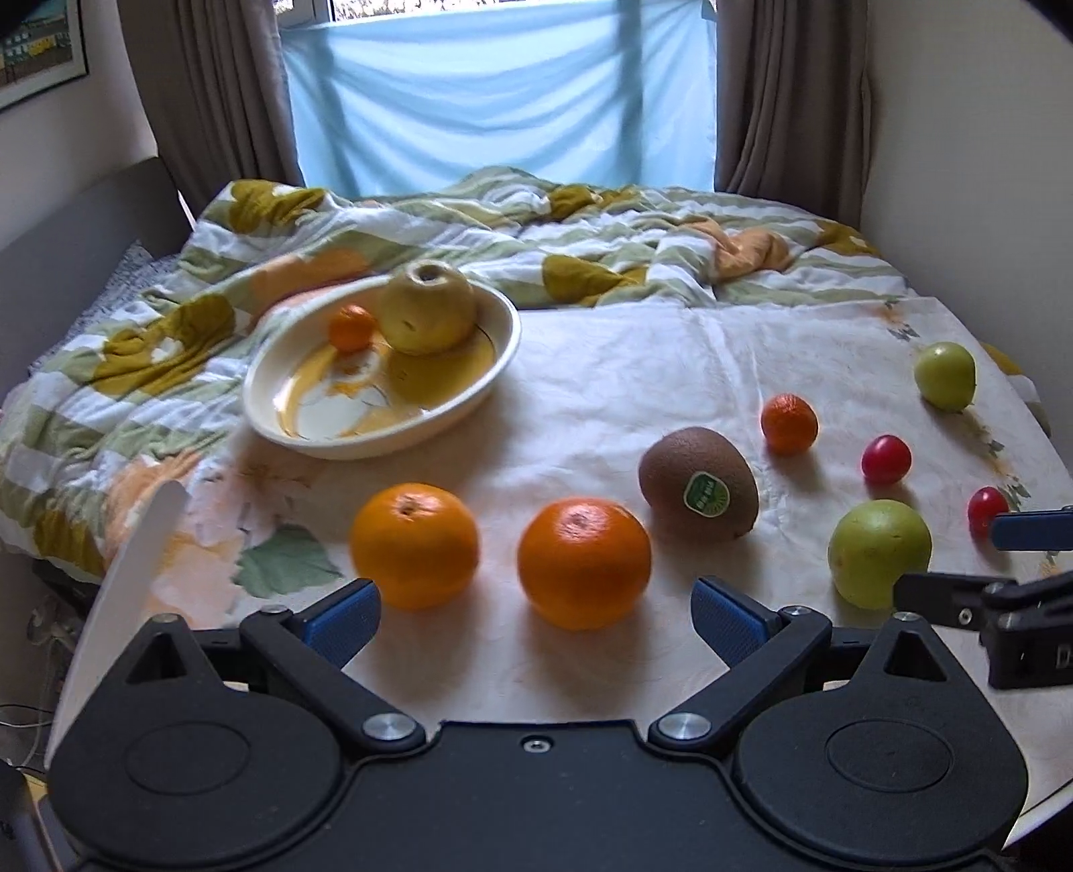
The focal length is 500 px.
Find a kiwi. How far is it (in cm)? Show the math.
Location: (698, 485)
Endpoints: (672, 432), (726, 541)
Apparent size = sqrt((726 - 672)^2 + (541 - 432)^2) = 122 px
Physical size: about 5.7 cm
Distance from the camera = focal length * physical size / apparent size = 500 * 5.7 / 122 = 23.4 cm
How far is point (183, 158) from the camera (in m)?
1.03
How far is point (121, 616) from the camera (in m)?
0.19
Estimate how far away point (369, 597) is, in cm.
13.1
